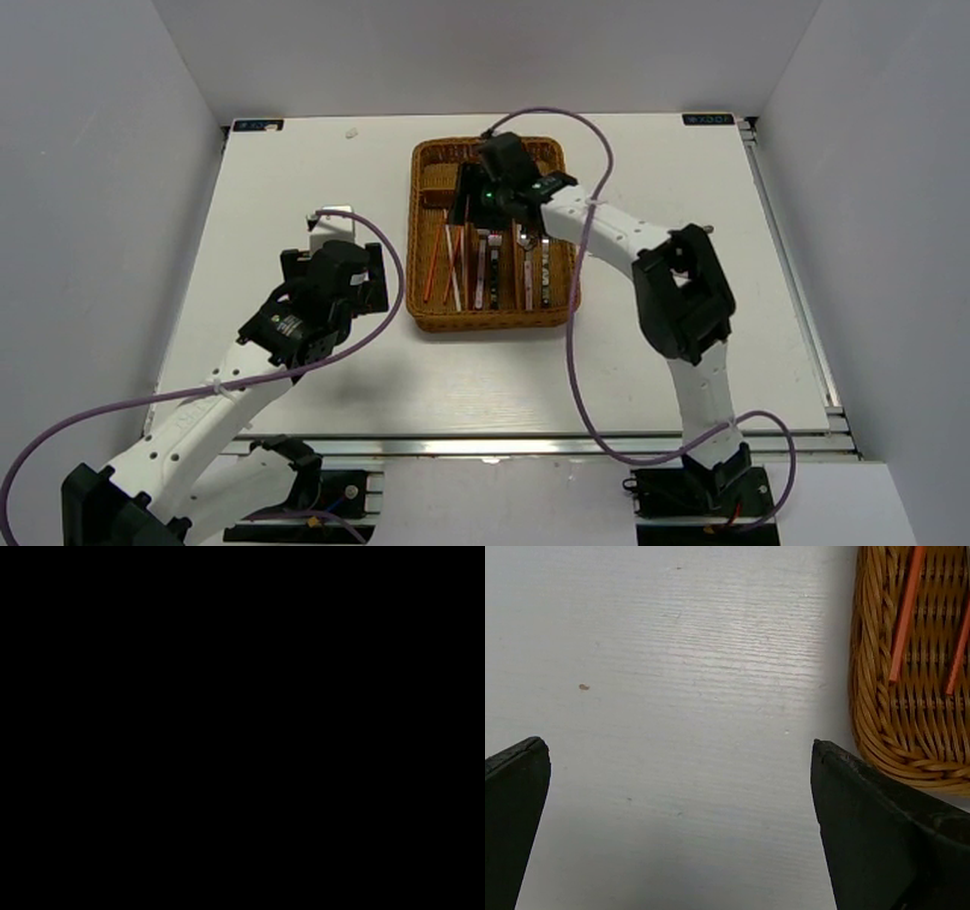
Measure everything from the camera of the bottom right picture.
[request] how far left-right is the wicker tray at <874, 585> relative to the hand
Answer in meters.
[reply] 0.098 to the right
[request] Along the approach vector, what's the offset from the TCP to the wicker tray at <874, 585>? Answer in meters. Just the number.
[reply] 0.119
